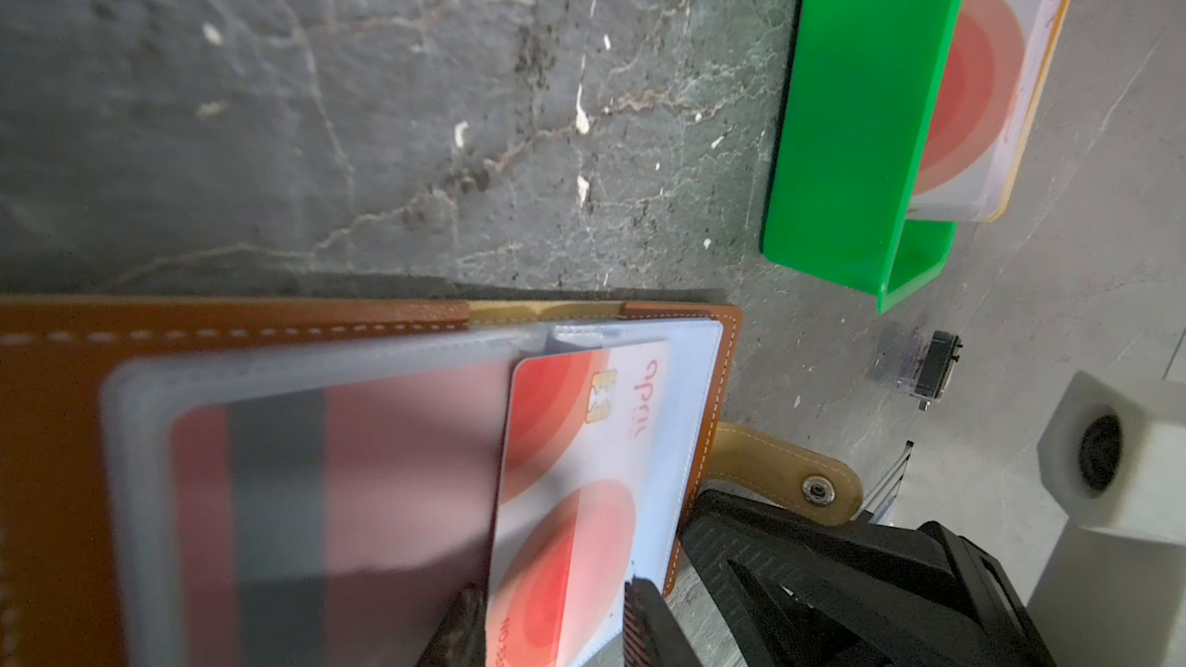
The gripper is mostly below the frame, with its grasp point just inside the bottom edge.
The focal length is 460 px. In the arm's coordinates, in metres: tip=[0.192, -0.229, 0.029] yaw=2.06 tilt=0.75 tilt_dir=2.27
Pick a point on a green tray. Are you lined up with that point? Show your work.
Green tray: at (874, 35)
Going straight down, the gripper lands at: (520, 584)
Gap right in the image: about 0.104 m
Gap up in the image: about 0.114 m
Image right, in the arm's axes = (cos(yaw), sin(yaw)) = (cos(2.06), sin(2.06)) = (-0.470, 0.883)
Image up, in the arm's axes = (-sin(yaw), cos(yaw)) = (-0.883, -0.470)
Move = gap right * image right + gap up * image up = 0.104 * (-0.470, 0.883) + 0.114 * (-0.883, -0.470) = (-0.150, 0.038) m
New position = tip + move = (0.192, -0.229) + (-0.150, 0.038) = (0.042, -0.191) m
Length of the move = sqrt((-0.150)^2 + 0.038^2) = 0.155 m
Lined up (within 0.02 m)? 0.155 >= 0.02, so no
